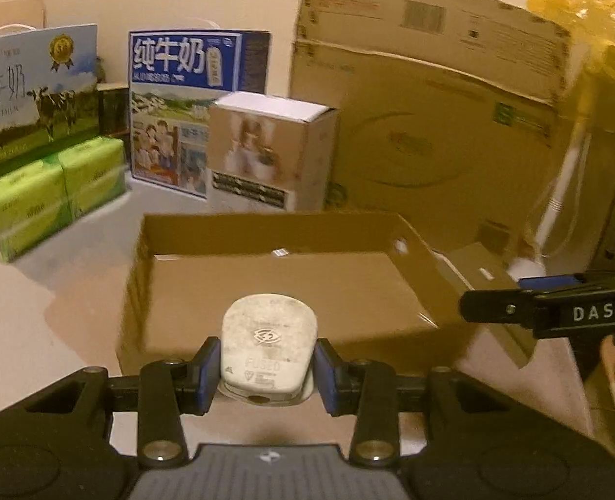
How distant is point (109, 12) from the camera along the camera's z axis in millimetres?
1088

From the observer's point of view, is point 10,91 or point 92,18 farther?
point 92,18

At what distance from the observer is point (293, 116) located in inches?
15.71

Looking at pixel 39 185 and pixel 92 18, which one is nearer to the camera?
pixel 39 185

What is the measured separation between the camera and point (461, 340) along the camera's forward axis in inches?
13.36

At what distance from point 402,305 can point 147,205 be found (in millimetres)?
417

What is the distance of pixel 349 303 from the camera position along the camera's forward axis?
1.390 feet

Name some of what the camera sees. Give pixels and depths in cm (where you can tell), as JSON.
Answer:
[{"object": "white fused plug", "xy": [267, 348], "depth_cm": 14.2}, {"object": "shallow open cardboard box", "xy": [279, 285]}]

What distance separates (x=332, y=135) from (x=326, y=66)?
0.104 m

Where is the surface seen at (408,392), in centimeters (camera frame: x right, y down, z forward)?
(2.9, 3.9, 9.4)

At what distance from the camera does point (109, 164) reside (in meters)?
0.510

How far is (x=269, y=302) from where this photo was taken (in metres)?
0.159

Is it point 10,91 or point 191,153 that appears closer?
point 10,91

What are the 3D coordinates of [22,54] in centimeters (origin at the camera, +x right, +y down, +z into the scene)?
(-37.8, -27.4, 32.6)

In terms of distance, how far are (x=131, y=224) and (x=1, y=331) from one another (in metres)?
0.257

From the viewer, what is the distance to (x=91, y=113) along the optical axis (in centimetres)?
49.6

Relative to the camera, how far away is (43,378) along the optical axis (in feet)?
0.833

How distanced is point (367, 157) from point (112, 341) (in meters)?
0.418
